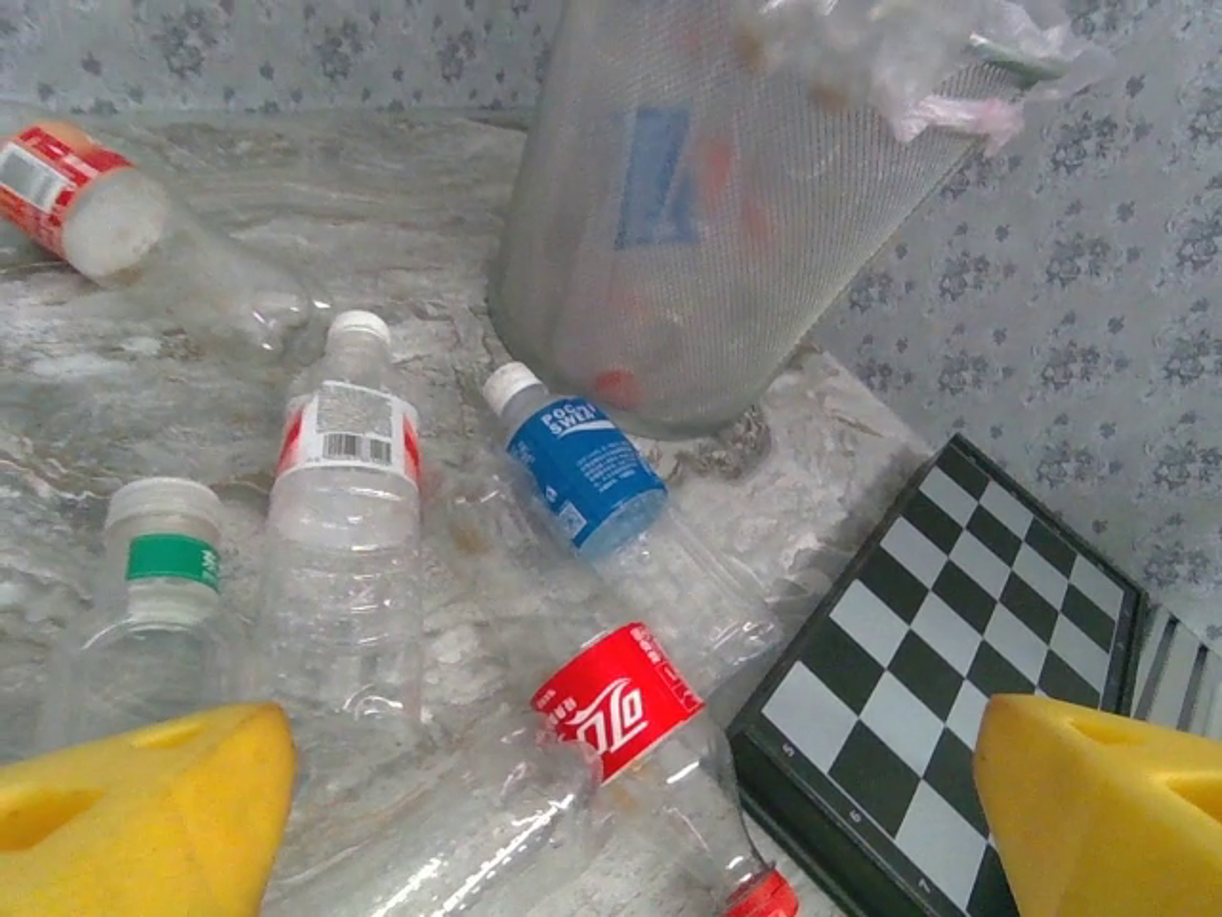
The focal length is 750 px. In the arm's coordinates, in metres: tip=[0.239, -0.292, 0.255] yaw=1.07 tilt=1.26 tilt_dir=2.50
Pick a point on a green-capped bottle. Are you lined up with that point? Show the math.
Green-capped bottle: at (163, 564)
Going straight down, the gripper lands: below the picture
Error right in the picture ≈ -0.104 m
Error up in the picture ≈ 0.122 m
Picture right, in the arm's axes = (cos(yaw), sin(yaw)) = (cos(1.07), sin(1.07)) = (0.480, 0.877)
Picture up, in the arm's axes = (-sin(yaw), cos(yaw)) = (-0.877, 0.480)
Move = error right · picture right + error up · picture up = -0.104 · (0.480, 0.877) + 0.122 · (-0.877, 0.480) = (-0.157, -0.033) m
Target = tip + move = (0.239, -0.292) + (-0.157, -0.033) = (0.082, -0.325) m
Distance to move = √((-0.157)² + (-0.033)²) = 0.160 m
Lined up (within 0.02 m)? 0.160 ≥ 0.02, so no
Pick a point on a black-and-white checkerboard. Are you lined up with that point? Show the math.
Black-and-white checkerboard: at (955, 650)
Going straight down, the gripper lands: below the picture
Error right in the picture ≈ 0.285 m
Error up in the picture ≈ 0.183 m
Picture right, in the arm's axes = (cos(yaw), sin(yaw)) = (cos(1.07), sin(1.07)) = (0.480, 0.877)
Picture up, in the arm's axes = (-sin(yaw), cos(yaw)) = (-0.877, 0.480)
Move = error right · picture right + error up · picture up = 0.285 · (0.480, 0.877) + 0.183 · (-0.877, 0.480) = (-0.024, 0.338) m
Target = tip + move = (0.239, -0.292) + (-0.024, 0.338) = (0.215, 0.046) m
Distance to move = √((-0.024)² + 0.338²) = 0.339 m
Lined up (within 0.02 m)? 0.339 ≥ 0.02, so no
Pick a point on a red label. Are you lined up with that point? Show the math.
Red label: at (348, 432)
Going straight down, the gripper lands: below the picture
Error right in the picture ≈ -0.059 m
Error up in the picture ≈ 0.193 m
Picture right, in the arm's axes = (cos(yaw), sin(yaw)) = (cos(1.07), sin(1.07)) = (0.480, 0.877)
Picture up, in the arm's axes = (-sin(yaw), cos(yaw)) = (-0.877, 0.480)
Move = error right · picture right + error up · picture up = -0.059 · (0.480, 0.877) + 0.193 · (-0.877, 0.480) = (-0.198, 0.041) m
Target = tip + move = (0.239, -0.292) + (-0.198, 0.041) = (0.041, -0.251) m
Distance to move = √((-0.198)² + 0.041²) = 0.202 m
Lined up (within 0.02 m)? 0.202 ≥ 0.02, so no
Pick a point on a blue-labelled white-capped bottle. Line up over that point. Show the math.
Blue-labelled white-capped bottle: at (583, 469)
Going straight down, the gripper lands: below the picture
Error right in the picture ≈ 0.050 m
Error up in the picture ≈ 0.220 m
Picture right, in the arm's axes = (cos(yaw), sin(yaw)) = (cos(1.07), sin(1.07)) = (0.480, 0.877)
Picture up, in the arm's axes = (-sin(yaw), cos(yaw)) = (-0.877, 0.480)
Move = error right · picture right + error up · picture up = 0.050 · (0.480, 0.877) + 0.220 · (-0.877, 0.480) = (-0.169, 0.149) m
Target = tip + move = (0.239, -0.292) + (-0.169, 0.149) = (0.070, -0.143) m
Distance to move = √((-0.169)² + 0.149²) = 0.225 m
Lined up before moving (within 0.02 m)? 0.225 ≥ 0.02, so no
